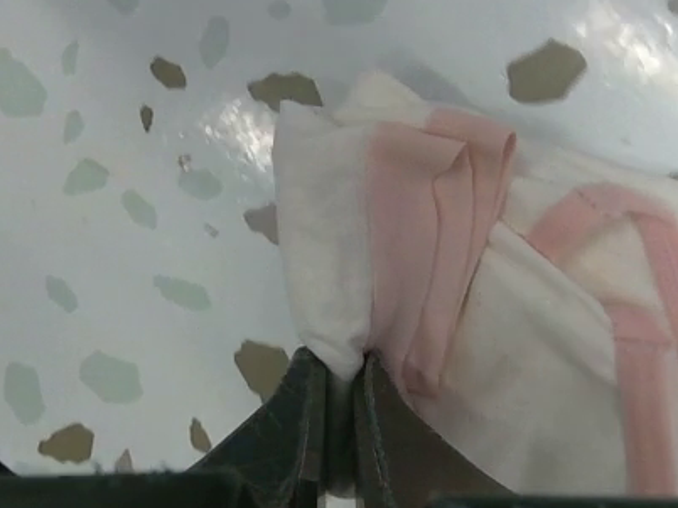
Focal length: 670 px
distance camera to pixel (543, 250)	0.145 m
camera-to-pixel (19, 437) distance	0.197 m
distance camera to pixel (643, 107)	0.137 m
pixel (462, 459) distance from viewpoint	0.085 m
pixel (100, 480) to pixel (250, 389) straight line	0.141 m
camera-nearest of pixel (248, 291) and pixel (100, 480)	Pixel (100, 480)
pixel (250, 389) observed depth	0.173 m
